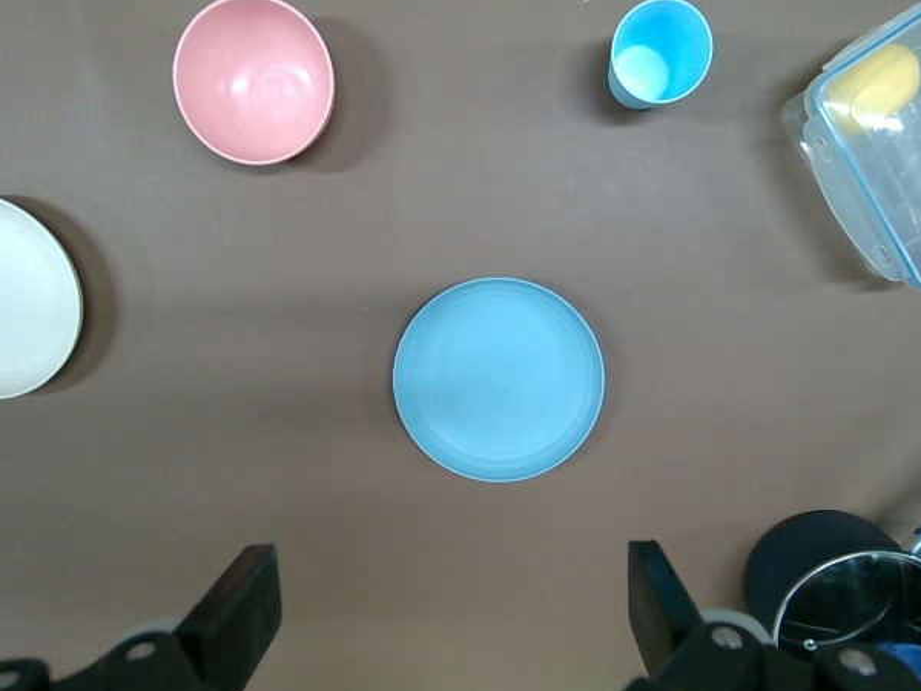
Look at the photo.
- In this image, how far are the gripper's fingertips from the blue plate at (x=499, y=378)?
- 41.3 cm
